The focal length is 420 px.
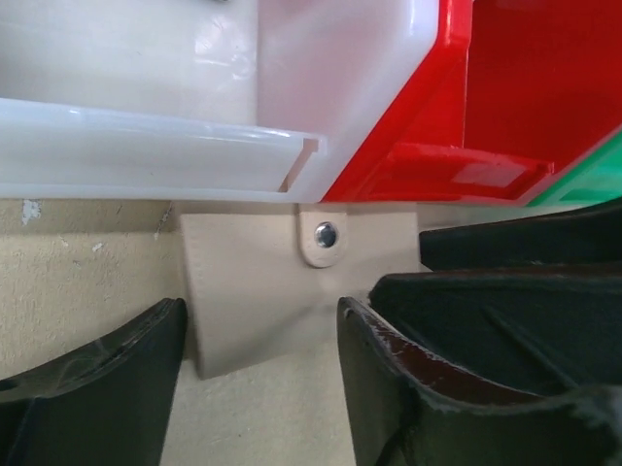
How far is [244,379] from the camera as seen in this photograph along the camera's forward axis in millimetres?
169

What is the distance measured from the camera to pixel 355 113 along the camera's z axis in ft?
0.395

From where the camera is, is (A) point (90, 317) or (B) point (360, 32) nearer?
(B) point (360, 32)

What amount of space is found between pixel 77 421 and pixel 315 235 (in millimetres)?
105

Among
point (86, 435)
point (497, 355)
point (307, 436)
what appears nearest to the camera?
point (86, 435)

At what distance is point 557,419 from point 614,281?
89 millimetres

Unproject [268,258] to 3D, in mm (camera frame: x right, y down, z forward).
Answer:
(-15, 9, 148)

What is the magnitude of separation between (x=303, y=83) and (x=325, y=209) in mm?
47

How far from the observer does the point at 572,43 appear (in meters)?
0.183

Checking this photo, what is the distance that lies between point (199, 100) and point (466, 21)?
9.0 cm

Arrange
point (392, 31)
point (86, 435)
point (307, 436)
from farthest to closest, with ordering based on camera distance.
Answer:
point (307, 436) → point (392, 31) → point (86, 435)

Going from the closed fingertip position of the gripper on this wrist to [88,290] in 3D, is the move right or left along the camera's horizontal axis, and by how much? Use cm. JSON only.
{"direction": "left", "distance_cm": 5.6}

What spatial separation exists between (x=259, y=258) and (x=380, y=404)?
7.4 centimetres

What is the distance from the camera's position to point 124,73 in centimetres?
13.4

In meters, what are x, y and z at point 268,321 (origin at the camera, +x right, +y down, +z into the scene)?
(-0.016, 0.032, 0.150)

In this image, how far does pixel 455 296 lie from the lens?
131 mm

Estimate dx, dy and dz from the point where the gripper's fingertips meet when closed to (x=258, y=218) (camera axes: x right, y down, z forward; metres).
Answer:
(0.000, -0.031, -0.001)

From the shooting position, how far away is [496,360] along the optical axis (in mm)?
128

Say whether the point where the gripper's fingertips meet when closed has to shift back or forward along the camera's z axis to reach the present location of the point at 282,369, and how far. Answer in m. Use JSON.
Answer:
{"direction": "forward", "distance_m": 0.032}

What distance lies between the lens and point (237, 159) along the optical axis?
4.70 inches

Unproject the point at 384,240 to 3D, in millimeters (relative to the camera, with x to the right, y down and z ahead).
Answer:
(31, 3, 180)

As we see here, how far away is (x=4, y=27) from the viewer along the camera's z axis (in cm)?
11.5

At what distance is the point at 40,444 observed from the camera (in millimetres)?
54

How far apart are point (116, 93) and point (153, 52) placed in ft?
0.063

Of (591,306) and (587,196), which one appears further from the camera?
(587,196)

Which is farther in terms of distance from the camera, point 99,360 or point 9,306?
point 9,306

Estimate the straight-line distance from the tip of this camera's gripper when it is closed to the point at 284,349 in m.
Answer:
0.021
